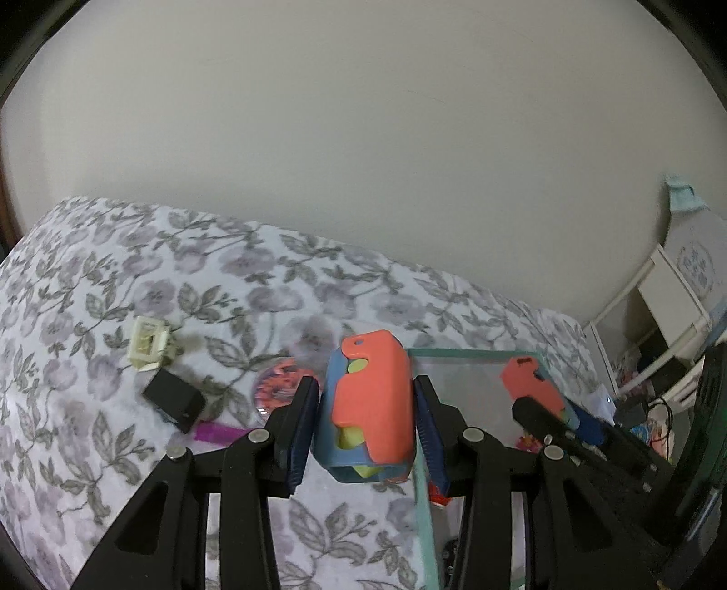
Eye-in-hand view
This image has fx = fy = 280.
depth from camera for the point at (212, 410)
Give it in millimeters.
225 millimeters
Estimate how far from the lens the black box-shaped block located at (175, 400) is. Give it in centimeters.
19.4 centimeters
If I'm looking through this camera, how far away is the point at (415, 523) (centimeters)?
20.4 centimeters
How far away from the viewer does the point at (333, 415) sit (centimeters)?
10.2 centimeters
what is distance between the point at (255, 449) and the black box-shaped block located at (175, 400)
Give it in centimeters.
18.0 centimeters
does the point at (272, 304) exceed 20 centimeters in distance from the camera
yes
